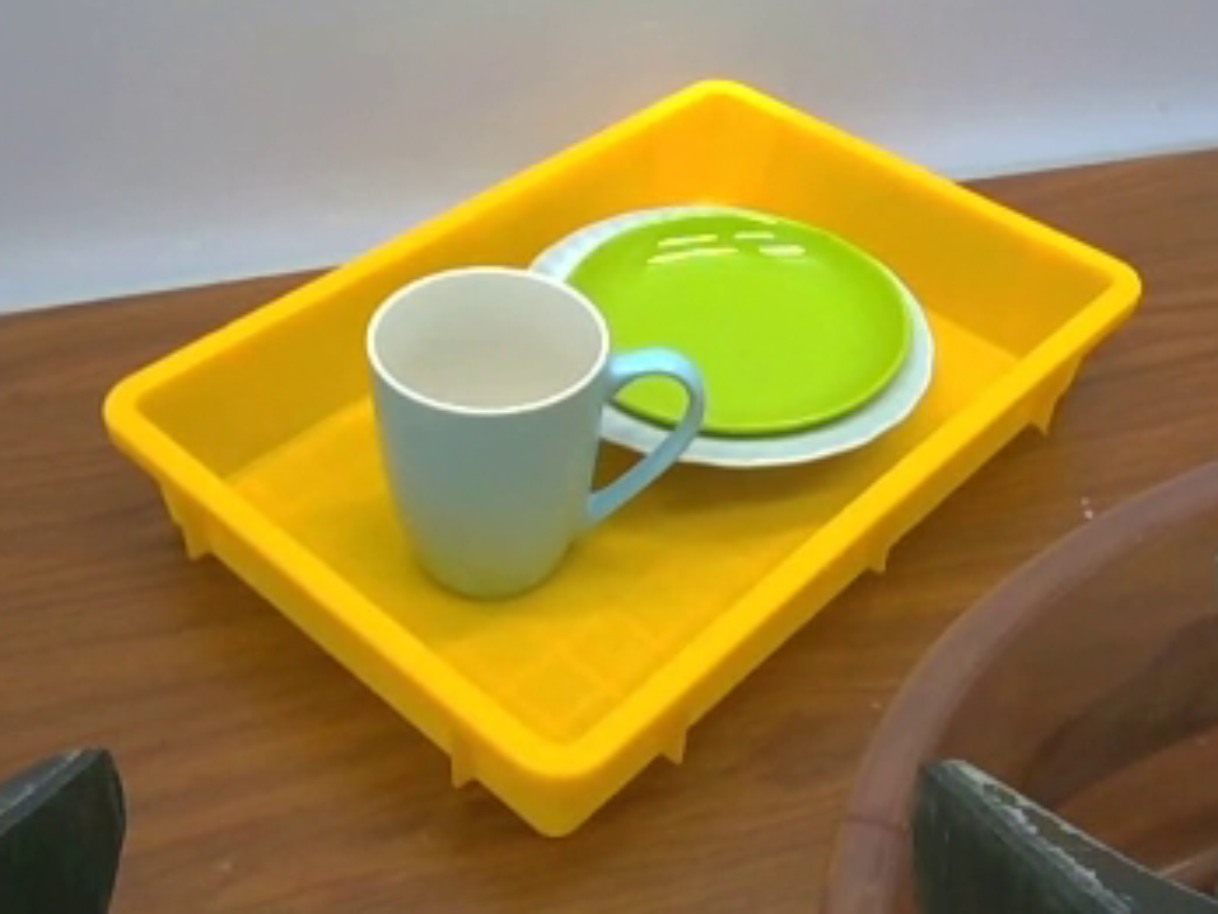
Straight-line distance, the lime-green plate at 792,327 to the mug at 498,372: 15.5 centimetres.
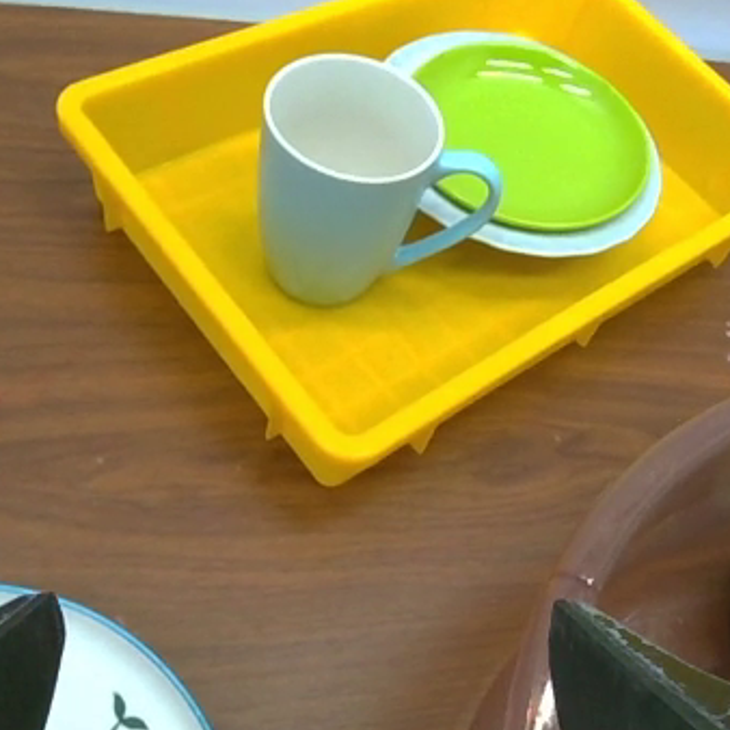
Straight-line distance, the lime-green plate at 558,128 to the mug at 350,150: 16.3 centimetres.
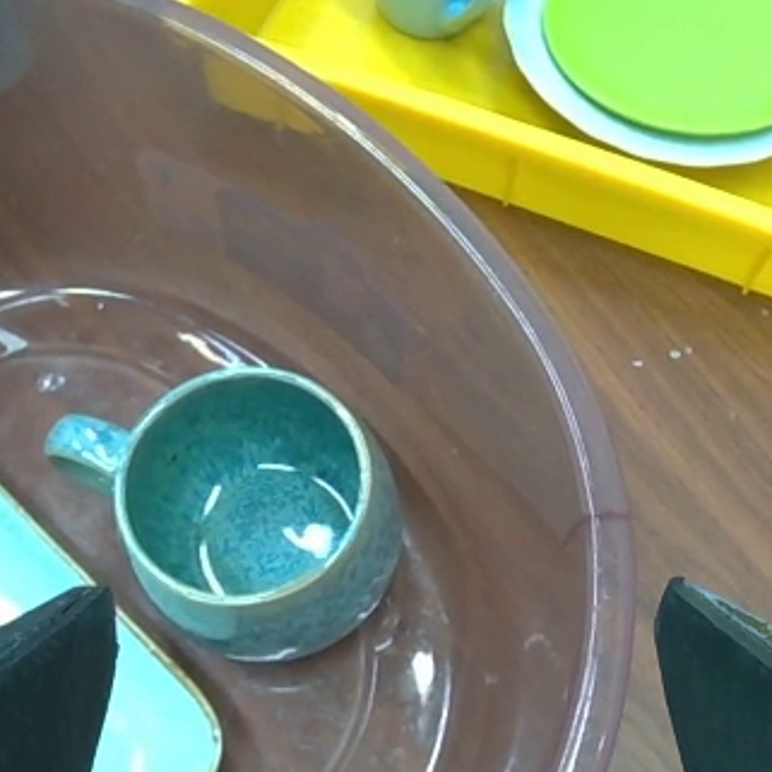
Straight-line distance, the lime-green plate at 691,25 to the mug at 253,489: 32.6 centimetres.
